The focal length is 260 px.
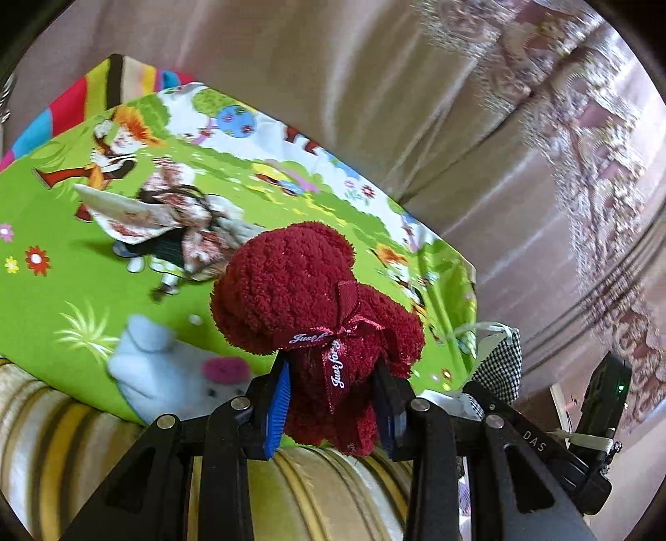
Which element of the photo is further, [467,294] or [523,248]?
[523,248]

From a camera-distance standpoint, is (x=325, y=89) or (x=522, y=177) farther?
(x=522, y=177)

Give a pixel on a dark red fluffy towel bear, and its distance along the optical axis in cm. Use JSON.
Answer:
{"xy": [308, 287], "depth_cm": 9.8}

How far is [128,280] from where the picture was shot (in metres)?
0.181

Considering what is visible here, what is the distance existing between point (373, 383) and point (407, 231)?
0.686m

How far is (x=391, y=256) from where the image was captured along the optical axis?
589 millimetres

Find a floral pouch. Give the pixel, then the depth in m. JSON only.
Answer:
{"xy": [137, 212], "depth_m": 0.159}

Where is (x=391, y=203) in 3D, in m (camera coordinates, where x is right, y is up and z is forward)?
(0.186, 0.248, 0.715)

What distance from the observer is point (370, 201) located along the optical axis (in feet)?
2.203

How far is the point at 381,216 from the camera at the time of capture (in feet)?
2.232

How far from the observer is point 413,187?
677 mm

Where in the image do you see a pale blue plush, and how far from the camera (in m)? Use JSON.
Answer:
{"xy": [167, 371], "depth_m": 0.144}

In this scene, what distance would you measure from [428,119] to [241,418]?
0.652 meters

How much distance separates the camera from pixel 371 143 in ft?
1.847

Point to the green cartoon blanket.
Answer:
(75, 300)

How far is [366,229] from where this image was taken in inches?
23.34

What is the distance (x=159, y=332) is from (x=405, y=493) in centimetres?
23.6

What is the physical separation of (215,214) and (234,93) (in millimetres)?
440

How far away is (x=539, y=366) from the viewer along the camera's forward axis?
1238 millimetres

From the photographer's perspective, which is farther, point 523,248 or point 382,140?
point 523,248

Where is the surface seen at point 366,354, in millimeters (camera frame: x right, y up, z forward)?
(15, -27, 102)
